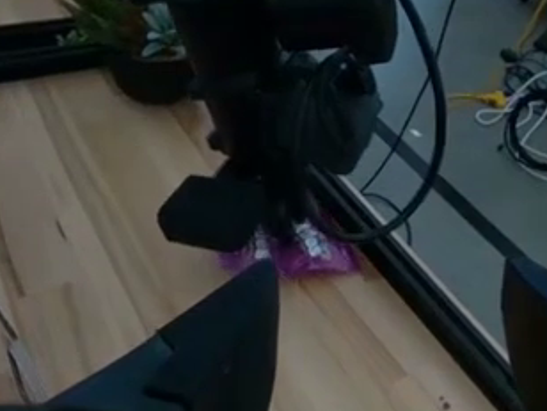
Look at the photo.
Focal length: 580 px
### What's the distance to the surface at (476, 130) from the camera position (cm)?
220.6 cm

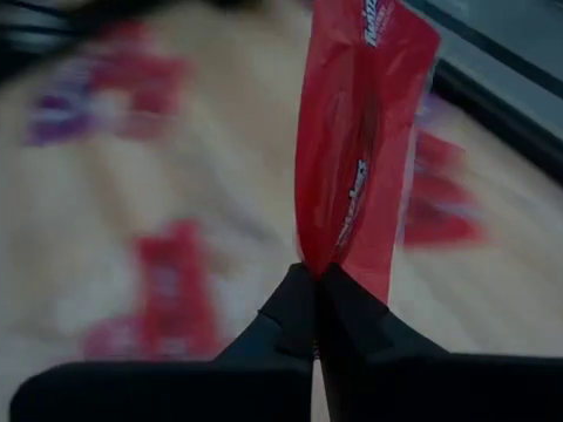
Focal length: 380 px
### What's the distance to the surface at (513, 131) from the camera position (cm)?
31.0 cm

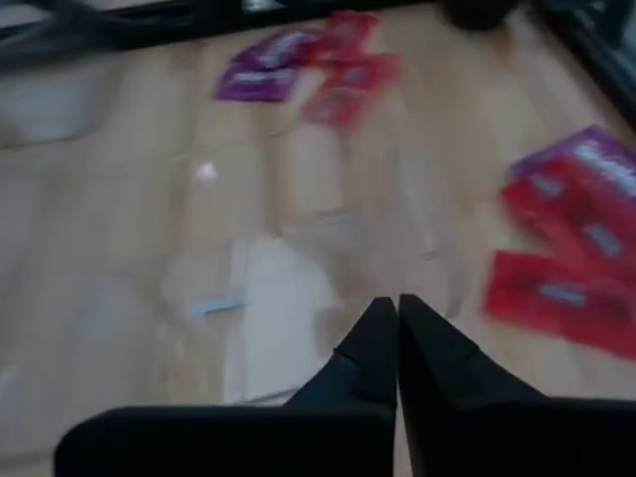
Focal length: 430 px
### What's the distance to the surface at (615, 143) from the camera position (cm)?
32.9 cm

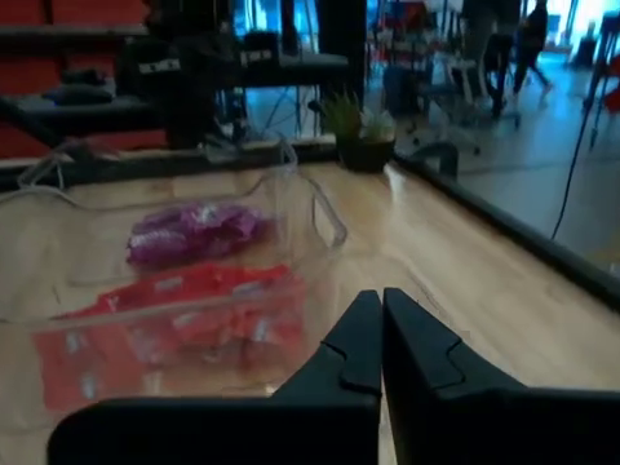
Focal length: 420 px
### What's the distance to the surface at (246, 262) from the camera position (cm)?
44.6 cm

